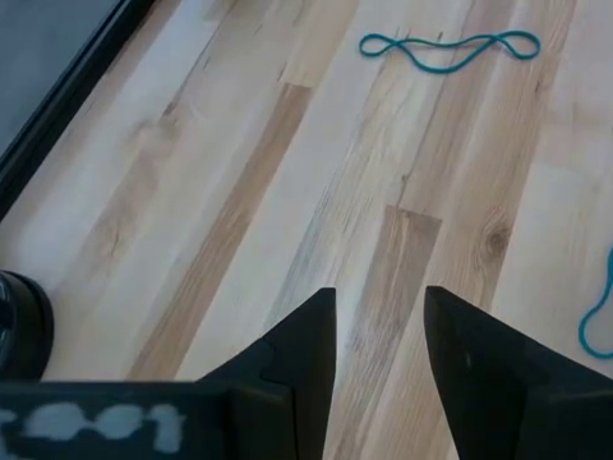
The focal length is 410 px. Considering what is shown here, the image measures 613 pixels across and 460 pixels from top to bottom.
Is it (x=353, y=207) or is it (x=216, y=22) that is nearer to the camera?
(x=353, y=207)

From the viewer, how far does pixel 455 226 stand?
0.264m

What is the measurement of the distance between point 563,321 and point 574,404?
0.704ft

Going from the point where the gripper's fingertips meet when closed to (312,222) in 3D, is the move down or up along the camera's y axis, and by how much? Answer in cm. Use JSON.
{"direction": "up", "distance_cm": 2.5}

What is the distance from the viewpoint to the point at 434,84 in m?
0.313

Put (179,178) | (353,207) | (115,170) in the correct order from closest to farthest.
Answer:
1. (353,207)
2. (179,178)
3. (115,170)

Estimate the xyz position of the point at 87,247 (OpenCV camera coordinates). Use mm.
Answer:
(-172, 14, 343)

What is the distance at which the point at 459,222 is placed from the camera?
26.5 cm

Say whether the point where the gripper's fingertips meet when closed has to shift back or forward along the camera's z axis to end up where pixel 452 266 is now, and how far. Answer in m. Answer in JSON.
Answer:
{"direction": "forward", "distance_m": 0.147}

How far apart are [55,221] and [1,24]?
2.485 m

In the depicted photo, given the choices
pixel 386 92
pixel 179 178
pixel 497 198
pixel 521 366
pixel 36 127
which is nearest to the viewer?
pixel 521 366

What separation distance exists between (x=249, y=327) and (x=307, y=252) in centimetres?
6.3

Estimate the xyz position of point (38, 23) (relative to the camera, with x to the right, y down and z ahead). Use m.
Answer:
(-1.289, -1.000, 2.134)

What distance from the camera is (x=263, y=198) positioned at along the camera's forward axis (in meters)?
0.316

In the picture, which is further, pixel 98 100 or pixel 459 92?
pixel 98 100

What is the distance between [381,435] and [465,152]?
0.631 ft

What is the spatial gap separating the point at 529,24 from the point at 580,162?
130mm

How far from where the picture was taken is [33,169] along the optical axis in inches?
15.56

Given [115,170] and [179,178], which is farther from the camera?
[115,170]

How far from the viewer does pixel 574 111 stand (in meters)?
0.272

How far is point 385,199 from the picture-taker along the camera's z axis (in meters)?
0.287

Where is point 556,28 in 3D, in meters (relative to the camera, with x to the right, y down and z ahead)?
(0.194, -0.156, 0.303)

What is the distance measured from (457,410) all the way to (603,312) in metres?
0.196

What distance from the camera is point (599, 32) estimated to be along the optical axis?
0.291 meters

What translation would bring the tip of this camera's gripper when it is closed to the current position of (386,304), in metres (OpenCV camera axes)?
(0.030, 0.027, 0.149)

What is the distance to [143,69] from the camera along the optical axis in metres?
0.413

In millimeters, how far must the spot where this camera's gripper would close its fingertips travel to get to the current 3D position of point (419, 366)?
150
